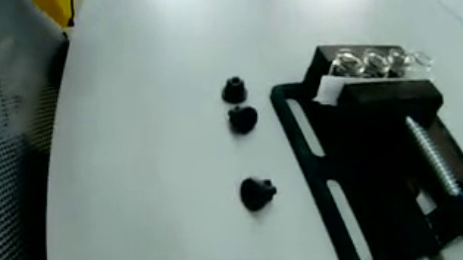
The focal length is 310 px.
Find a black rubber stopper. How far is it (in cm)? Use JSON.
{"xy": [259, 191], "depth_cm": 16.6}
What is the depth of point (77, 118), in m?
0.202
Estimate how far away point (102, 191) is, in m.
0.171
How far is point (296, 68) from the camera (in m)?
0.256
